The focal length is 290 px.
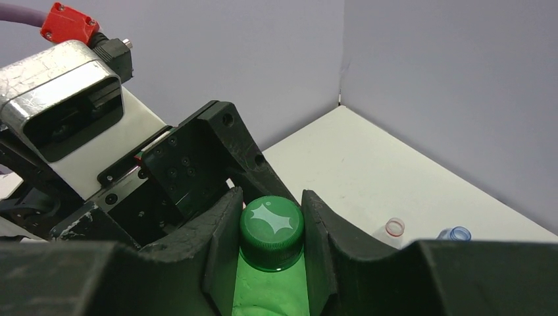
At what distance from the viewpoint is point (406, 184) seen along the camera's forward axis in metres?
0.769

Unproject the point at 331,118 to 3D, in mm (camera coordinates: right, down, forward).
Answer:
(189, -133, 980)

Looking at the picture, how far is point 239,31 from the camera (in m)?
0.646

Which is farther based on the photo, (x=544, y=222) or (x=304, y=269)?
(x=544, y=222)

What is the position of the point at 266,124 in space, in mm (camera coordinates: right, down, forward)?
(-32, -99, 861)

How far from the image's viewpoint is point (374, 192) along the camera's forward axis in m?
0.762

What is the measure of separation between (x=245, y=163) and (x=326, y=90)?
822mm

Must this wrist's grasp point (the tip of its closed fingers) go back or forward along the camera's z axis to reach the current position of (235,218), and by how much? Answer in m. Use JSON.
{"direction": "back", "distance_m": 0.033}

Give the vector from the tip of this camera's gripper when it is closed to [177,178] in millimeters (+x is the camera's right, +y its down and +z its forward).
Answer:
(-54, -6, 16)

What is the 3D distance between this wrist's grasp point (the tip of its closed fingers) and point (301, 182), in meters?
0.665

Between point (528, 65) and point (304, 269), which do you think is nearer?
point (304, 269)

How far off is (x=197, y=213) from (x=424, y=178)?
29.54 inches

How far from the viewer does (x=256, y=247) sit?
0.119m

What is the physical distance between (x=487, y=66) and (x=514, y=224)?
374 millimetres

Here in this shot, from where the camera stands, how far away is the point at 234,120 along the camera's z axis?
0.174m

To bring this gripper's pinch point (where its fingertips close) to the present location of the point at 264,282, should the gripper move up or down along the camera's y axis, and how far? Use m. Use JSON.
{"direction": "down", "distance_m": 0.035}

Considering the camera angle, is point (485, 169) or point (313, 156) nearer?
point (485, 169)

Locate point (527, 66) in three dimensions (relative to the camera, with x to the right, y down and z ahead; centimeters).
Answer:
(46.8, -17.0, 52.7)

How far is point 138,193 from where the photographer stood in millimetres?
154

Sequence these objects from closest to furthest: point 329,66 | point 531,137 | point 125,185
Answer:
point 125,185, point 531,137, point 329,66

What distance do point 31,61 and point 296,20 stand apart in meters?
0.703

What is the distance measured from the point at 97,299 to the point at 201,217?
2.66 inches

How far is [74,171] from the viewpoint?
13.8 centimetres

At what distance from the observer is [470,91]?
0.633 meters

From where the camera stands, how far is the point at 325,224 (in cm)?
9.3

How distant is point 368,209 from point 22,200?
0.672 metres

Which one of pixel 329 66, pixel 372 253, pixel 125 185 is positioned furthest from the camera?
pixel 329 66
